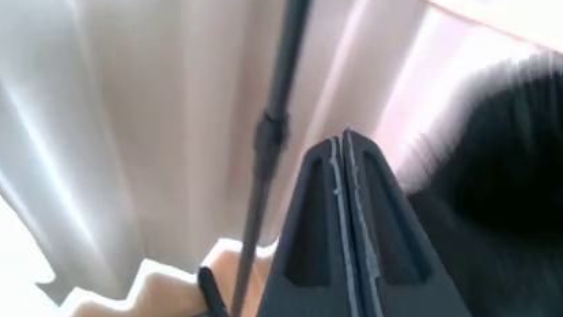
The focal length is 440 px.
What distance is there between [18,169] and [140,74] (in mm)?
208

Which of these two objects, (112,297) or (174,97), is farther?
(112,297)

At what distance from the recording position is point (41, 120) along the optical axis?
588mm

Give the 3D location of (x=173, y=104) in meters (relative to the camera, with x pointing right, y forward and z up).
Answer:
(-0.164, 0.684, 0.082)

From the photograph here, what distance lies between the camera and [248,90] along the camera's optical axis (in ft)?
2.326

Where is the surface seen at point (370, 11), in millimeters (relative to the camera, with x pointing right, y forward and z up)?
(135, 666, 222)

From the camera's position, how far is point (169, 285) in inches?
47.31

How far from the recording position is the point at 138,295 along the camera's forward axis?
1.164m

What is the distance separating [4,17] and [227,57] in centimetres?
27.2

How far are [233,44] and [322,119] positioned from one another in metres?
0.281

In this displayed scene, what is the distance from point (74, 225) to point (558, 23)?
0.921m

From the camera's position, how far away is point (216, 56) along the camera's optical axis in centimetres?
63.7

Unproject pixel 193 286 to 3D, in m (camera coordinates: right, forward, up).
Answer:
(-0.239, 1.210, -0.351)

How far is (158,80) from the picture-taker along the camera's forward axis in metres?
0.643

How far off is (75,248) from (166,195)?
0.618ft

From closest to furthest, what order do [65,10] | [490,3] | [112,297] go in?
1. [65,10]
2. [490,3]
3. [112,297]

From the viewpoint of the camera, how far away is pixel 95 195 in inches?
30.60

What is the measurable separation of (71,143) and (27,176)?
0.073m

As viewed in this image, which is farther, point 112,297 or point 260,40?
point 112,297

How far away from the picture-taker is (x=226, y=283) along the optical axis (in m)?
1.219

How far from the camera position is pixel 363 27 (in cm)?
69.2

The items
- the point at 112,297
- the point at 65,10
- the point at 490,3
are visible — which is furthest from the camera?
the point at 112,297

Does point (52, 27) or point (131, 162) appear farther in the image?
point (131, 162)
